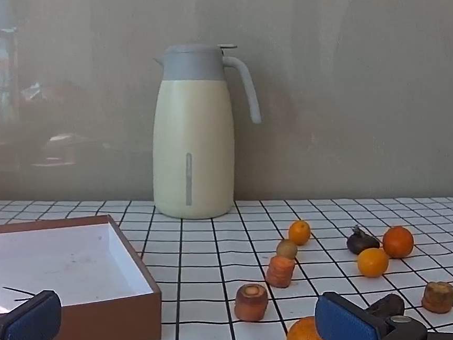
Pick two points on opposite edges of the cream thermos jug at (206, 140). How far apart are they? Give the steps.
True span ≈ 27.1 cm
Edge pixels: (204, 218), (209, 45)
Apparent span = √((209 − 204)² + (218 − 45)²) = 173 px
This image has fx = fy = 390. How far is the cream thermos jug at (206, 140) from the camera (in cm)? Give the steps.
Depth = focal length × true span / apparent span = 390 × 27.1 / 173 = 61.1 cm
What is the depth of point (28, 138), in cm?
73.0
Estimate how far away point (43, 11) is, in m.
0.667
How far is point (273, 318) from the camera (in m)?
0.345
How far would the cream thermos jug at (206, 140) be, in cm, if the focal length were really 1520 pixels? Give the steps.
Depth = focal length × true span / apparent span = 1520 × 27.1 / 173 = 238.1 cm
